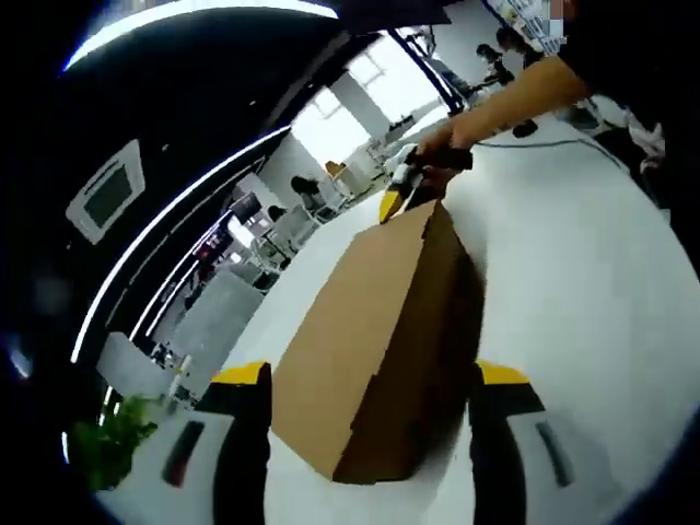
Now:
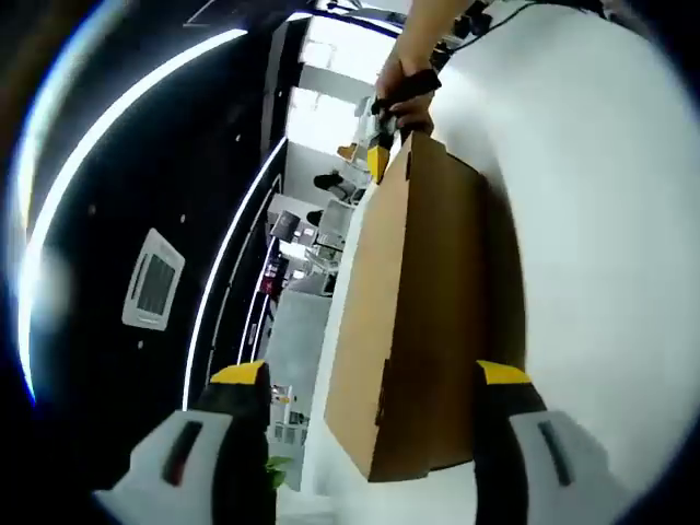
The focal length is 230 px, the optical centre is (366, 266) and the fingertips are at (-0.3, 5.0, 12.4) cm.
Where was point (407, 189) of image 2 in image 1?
[420, 247]
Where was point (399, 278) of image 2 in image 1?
[398, 316]
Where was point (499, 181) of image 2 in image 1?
[482, 266]
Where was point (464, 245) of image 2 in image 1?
[439, 311]
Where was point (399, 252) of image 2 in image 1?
[401, 296]
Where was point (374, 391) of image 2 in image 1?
[353, 397]
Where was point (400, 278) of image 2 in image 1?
[399, 317]
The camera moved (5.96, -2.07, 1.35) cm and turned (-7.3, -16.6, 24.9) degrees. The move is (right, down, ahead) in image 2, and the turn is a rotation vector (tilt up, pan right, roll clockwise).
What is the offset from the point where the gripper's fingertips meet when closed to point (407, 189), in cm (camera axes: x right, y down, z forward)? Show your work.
Same point in image 1: (420, 247)
Lens distortion: small
Without the rotation = (420, 247) rotated by (7.3, 16.6, -24.9) degrees = (476, 174)
Parallax in x = 476 - 407 = 69 px
Pixels from centre = 476 - 366 = 110 px
Depth = (focal length * move right - pixels from centre * move ahead) / parallax = (230 * 5.96 - 110 * 1.35) / 69 = (1370.8 - 148.5) / 69 = 1222.3 / 69 = 17.7 cm
Right of the camera ≈ 3.3 cm
Down from the camera ≈ -6.2 cm
Offset = (right, down, depth) - fingertips = (3.3, -6.2, 17.7) - (-0.3, 5.0, 12.4) = (3.6, -11.2, 5.3) cm
If I closed now, would that point be between the fingertips? no
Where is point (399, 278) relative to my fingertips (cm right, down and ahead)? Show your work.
Same point in image 1: (398, 316)
Lens distortion: small
Without the rotation = (398, 316) rotated by (7.3, 16.6, -24.9) degrees = (482, 255)
Parallax in x = 482 - 399 = 83 px
Pixels from centre = 482 - 366 = 116 px
Depth = (focal length * move right - pixels from centre * move ahead) / parallax = (230 * 5.96 - 116 * 1.35) / 83 = (1370.8 - 156.6) / 83 = 1214.2 / 83 = 14.6 cm
Right of the camera = (x - centre x) * depth / focal length = (399 - 366) * 14.6 / 230 = 2.1 cm
Down from the camera = (y - centre y) * depth / focal length = (278 - 266) * 14.6 / 230 = 0.8 cm
Offset = (right, down, depth) - fingertips = (2.1, 0.8, 14.6) - (-0.3, 5.0, 12.4) = (2.4, -4.2, 2.2) cm
If I closed now, would that point be between the fingertips? no
